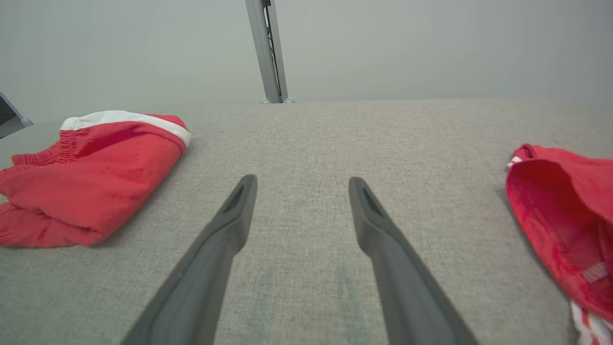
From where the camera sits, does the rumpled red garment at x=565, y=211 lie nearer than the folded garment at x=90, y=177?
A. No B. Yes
B

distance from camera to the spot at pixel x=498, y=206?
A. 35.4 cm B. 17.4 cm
B

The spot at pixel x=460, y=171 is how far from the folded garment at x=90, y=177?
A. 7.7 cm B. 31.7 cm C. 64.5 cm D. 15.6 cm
B

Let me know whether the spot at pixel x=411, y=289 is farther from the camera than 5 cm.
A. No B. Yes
B

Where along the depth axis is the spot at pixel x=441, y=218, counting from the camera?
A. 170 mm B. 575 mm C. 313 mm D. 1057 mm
A

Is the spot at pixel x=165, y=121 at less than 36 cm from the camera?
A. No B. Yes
B

